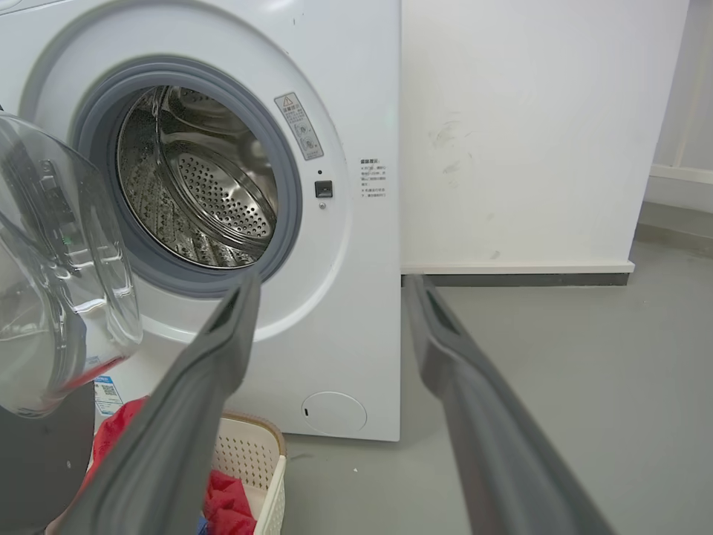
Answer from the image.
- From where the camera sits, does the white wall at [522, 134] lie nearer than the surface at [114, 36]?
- no
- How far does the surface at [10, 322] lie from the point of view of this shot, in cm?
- Estimated at 24.6 centimetres.
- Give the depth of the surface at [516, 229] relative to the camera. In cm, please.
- I'd estimate 106.9 centimetres.
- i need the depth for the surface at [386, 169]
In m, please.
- Its depth is about 0.433 metres.
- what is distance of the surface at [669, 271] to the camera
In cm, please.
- The surface at [669, 271] sits about 117.7 centimetres away.
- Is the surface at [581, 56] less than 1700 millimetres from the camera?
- yes
